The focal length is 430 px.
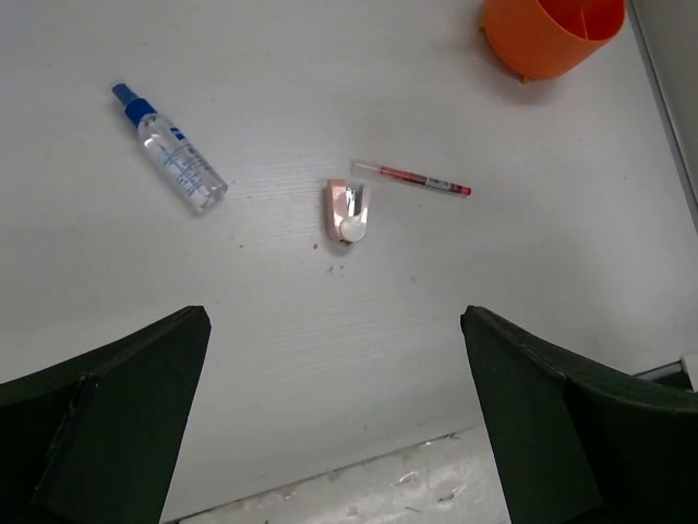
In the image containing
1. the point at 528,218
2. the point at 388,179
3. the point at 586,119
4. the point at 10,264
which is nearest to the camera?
the point at 10,264

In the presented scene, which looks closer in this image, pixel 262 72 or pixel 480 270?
pixel 262 72

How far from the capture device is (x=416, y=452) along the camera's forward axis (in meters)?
0.405

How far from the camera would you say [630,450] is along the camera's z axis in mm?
61

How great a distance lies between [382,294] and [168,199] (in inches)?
8.59

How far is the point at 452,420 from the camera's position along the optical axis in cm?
42.6

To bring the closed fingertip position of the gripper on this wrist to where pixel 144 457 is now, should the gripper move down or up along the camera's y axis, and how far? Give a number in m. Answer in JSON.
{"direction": "down", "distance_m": 0.031}

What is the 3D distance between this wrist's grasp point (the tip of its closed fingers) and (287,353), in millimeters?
250

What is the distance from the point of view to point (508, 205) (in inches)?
19.77

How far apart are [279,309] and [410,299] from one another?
134mm

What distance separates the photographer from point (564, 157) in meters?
0.548

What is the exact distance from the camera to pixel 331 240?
1.381ft

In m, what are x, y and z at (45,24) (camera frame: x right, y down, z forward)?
(-0.271, -0.215, 0.373)

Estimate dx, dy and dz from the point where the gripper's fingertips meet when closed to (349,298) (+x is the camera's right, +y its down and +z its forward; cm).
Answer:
(0.3, 1.3, 26.7)

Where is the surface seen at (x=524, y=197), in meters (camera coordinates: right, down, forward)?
(0.208, -0.086, 0.513)

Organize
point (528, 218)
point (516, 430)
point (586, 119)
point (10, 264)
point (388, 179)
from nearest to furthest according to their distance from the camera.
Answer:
point (516, 430) → point (10, 264) → point (388, 179) → point (528, 218) → point (586, 119)

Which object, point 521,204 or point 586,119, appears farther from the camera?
point 586,119

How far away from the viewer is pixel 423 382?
42.4cm

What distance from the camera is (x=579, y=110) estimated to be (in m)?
0.576

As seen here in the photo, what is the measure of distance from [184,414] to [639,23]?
0.884 meters

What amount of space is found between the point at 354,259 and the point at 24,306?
0.278 m

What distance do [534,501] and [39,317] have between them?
37.0 cm

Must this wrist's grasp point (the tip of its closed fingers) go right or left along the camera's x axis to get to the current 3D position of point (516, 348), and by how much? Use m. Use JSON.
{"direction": "right", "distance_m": 0.046}

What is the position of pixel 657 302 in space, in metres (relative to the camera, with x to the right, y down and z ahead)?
(0.399, 0.045, 0.552)

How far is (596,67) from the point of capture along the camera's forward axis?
0.605 meters

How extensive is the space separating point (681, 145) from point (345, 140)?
0.561m

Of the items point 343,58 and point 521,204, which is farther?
point 521,204
